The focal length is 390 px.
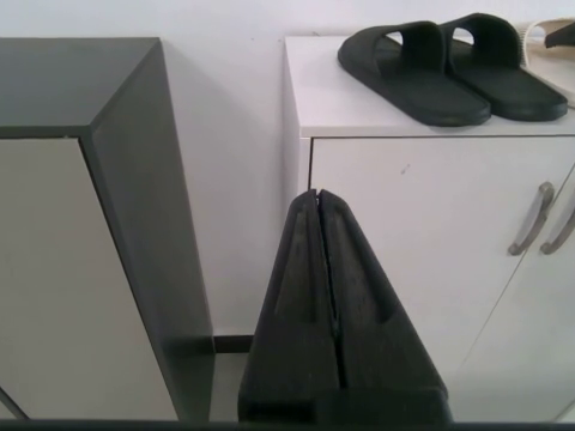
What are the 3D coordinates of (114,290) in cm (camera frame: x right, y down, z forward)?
(-18.7, 8.1, 42.0)

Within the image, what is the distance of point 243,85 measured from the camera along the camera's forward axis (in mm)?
545

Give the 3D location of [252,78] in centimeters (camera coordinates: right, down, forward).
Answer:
(-4.8, -18.8, 54.0)

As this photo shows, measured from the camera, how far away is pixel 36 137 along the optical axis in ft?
1.010

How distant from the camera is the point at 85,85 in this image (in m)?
0.364

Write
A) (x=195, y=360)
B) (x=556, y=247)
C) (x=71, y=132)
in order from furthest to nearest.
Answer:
(x=195, y=360)
(x=556, y=247)
(x=71, y=132)

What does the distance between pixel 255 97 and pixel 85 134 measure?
0.953ft

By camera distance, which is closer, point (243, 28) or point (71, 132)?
point (71, 132)

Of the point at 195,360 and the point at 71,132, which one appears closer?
the point at 71,132

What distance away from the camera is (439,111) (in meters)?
0.322

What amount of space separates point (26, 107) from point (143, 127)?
0.122 m

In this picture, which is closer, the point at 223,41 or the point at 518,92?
the point at 518,92

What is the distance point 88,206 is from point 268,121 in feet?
1.001

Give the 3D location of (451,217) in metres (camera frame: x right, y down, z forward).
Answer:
(0.167, 0.002, 0.397)

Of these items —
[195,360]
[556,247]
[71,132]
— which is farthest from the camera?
[195,360]

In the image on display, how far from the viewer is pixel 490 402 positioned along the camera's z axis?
0.648 meters

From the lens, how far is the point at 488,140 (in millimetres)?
348

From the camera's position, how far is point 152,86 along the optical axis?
0.468m

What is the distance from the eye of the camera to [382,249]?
0.415 meters

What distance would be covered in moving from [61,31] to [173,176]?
0.223 m

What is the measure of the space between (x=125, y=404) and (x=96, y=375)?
0.082 m

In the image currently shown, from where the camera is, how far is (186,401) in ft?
2.007

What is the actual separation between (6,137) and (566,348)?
0.737 m
